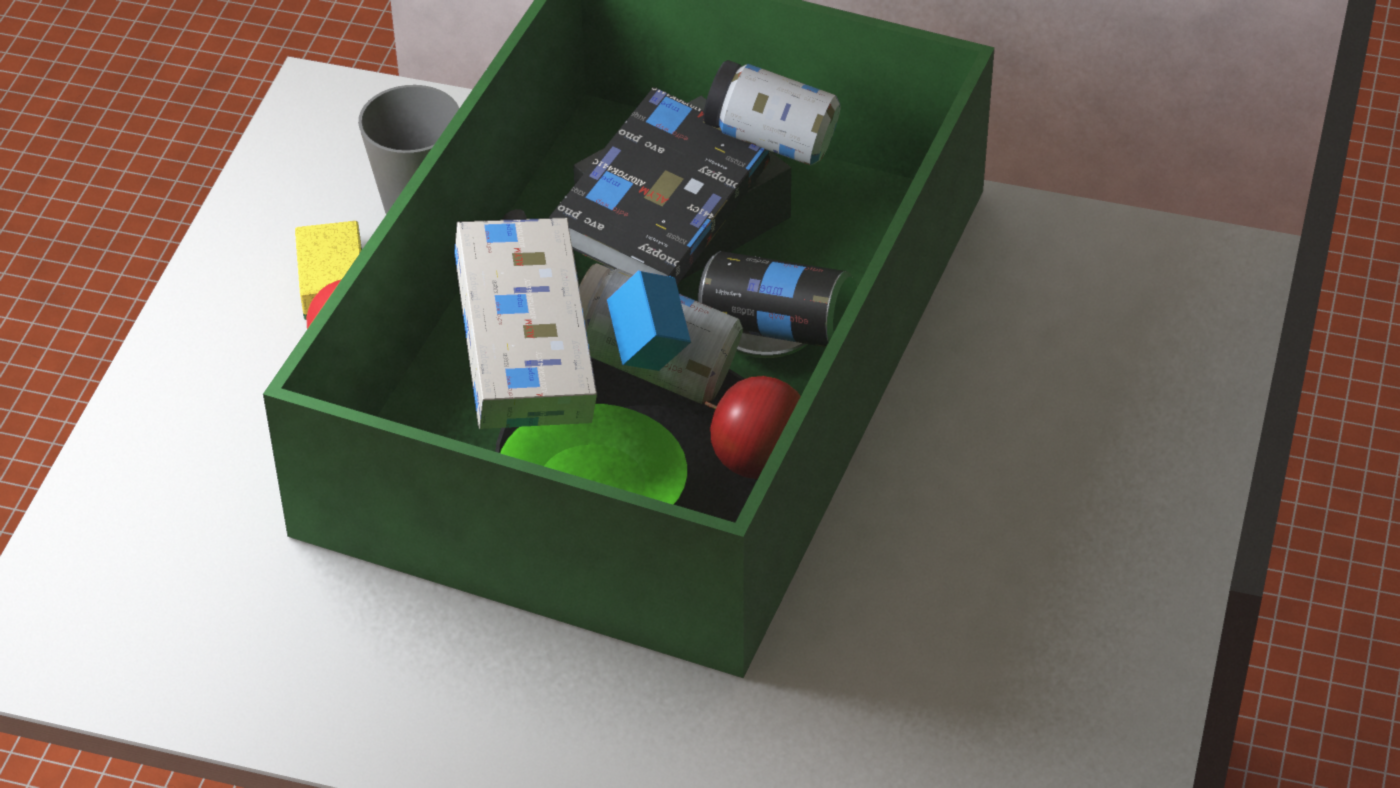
Comparing point (356,98) with point (515,311), the nearer to the camera is point (515,311).
Of the box at (524,323) and point (271,182), the lower depth value goes to the box at (524,323).
Seen from the camera, the block at (648,321) lies at a depth of 2.34 meters.
Comparing how far point (1296,499) and the can at (777,296) are from the camera, the nearer is the can at (777,296).
The estimated distance from the block at (648,321) to the can at (777,296) is 0.17 meters.
The distance from the camera to the book at (659,189) comes out to 2.54 meters.
